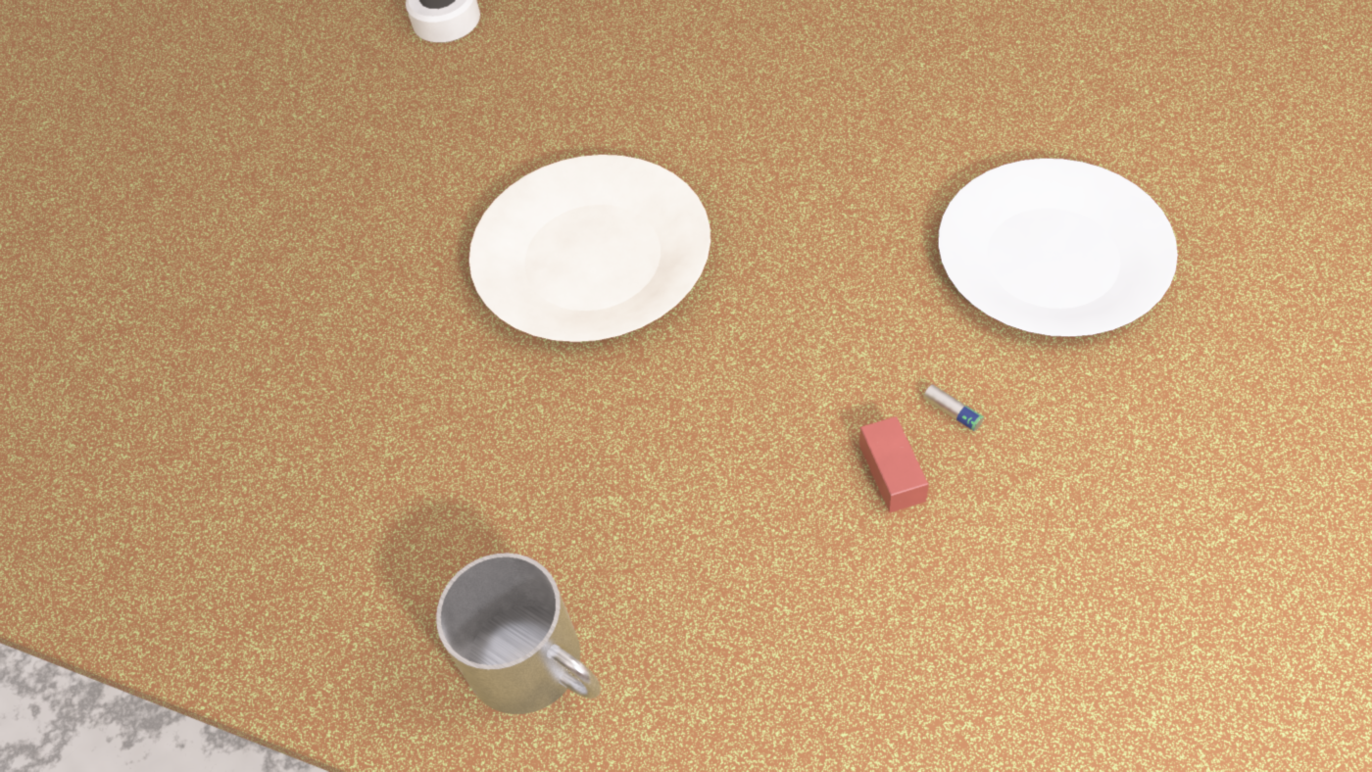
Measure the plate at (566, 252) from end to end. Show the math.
Physical span ≈ 21.9 cm
Opposite edges: (470, 272), (709, 224)
Span in pixels = sqrt((709 - 470)^2 + (272 - 224)^2) = 244 px
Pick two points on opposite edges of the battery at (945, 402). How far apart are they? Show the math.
Physical span ≈ 5.1 cm
Opposite edges: (926, 390), (980, 424)
Span in pixels = sqrt((980 - 926)^2 + (424 - 390)^2) = 64 px
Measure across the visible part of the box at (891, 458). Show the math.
Physical span ≈ 7.1 cm
Opposite edges: (875, 422), (912, 505)
Span in pixels = sqrt((912 - 875)^2 + (505 - 422)^2) = 91 px
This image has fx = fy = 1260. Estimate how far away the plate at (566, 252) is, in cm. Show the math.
Depth = focal length * physical span / span in pixels = 1260 * 21.9 / 244 = 113.1 cm
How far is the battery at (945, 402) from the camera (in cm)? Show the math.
Depth = focal length * physical span / span in pixels = 1260 * 5.1 / 64 = 100.4 cm
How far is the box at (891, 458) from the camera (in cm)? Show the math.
Depth = focal length * physical span / span in pixels = 1260 * 7.1 / 91 = 98.3 cm
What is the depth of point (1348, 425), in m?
0.99
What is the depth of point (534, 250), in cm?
116.4
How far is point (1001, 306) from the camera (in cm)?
106.8
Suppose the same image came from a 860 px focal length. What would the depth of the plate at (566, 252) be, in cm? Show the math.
Depth = focal length * physical span / span in pixels = 860 * 21.9 / 244 = 77.2 cm
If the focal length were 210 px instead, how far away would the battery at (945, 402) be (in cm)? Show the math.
Depth = focal length * physical span / span in pixels = 210 * 5.1 / 64 = 16.7 cm
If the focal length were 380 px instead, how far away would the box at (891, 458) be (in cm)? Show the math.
Depth = focal length * physical span / span in pixels = 380 * 7.1 / 91 = 29.6 cm
